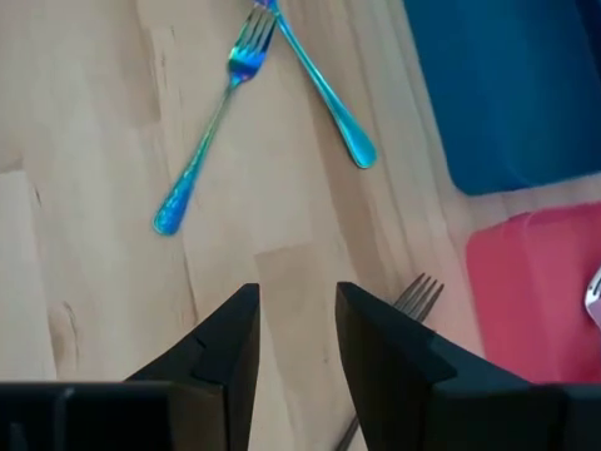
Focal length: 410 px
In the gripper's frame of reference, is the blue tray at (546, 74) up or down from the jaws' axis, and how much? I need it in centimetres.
Up by 5.8 cm

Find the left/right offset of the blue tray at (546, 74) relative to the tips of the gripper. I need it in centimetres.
Right by 23.4 cm

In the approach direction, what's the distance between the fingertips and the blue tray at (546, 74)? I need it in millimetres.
Approximately 279 mm

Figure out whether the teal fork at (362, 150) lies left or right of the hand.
Right

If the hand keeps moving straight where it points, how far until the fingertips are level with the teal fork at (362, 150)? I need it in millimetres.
Approximately 210 mm

